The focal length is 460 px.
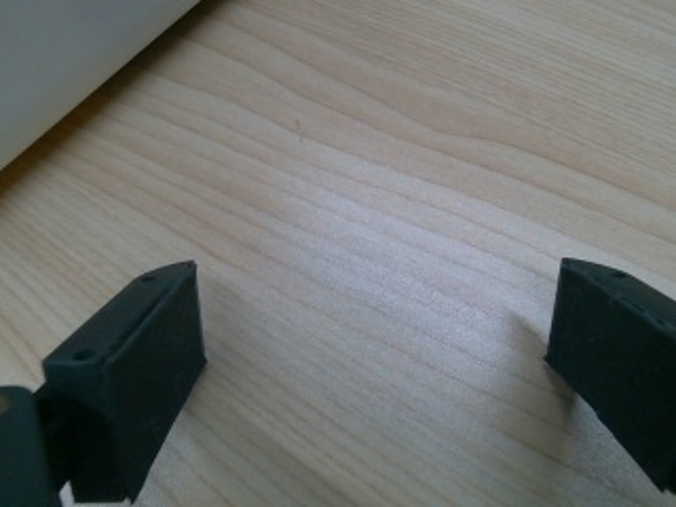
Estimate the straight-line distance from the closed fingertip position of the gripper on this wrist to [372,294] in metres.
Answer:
0.005

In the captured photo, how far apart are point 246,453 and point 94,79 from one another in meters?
0.104

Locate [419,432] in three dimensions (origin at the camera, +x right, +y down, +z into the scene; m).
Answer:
(0.018, 0.039, 0.099)

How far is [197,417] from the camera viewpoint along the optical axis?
10.0 cm

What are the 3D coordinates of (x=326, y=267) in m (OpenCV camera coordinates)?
(-0.003, 0.004, 0.118)

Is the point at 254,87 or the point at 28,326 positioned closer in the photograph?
the point at 28,326

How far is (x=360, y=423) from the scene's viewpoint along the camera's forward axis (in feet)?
0.327

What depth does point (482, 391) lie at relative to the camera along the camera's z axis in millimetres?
103

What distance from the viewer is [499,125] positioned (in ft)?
0.468

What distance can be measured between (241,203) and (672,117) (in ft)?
0.452

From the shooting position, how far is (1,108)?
0.324 feet

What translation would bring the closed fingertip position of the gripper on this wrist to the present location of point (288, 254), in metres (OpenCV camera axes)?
(-0.022, -0.006, 0.008)

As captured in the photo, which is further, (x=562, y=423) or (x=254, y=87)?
(x=254, y=87)

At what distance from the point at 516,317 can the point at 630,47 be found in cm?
11.8

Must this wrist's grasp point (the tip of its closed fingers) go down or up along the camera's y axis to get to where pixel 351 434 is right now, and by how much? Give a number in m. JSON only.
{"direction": "down", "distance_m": 0.032}

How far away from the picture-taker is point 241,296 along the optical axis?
0.114 m

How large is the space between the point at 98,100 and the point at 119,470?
125 millimetres

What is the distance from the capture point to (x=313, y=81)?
0.499 feet

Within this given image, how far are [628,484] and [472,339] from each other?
0.138 ft

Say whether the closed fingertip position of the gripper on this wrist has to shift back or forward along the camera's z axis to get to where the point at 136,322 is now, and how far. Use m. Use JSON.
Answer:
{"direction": "back", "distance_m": 0.044}

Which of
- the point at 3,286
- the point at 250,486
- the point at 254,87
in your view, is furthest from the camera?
the point at 254,87

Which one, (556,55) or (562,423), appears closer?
(562,423)

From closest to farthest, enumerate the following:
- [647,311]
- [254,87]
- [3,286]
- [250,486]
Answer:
[647,311] < [250,486] < [3,286] < [254,87]

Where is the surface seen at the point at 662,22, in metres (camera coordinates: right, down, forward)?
(0.120, -0.086, 0.168)

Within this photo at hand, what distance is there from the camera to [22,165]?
134 millimetres

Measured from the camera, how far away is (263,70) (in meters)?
0.154

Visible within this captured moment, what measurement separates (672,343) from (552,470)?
4.7 centimetres
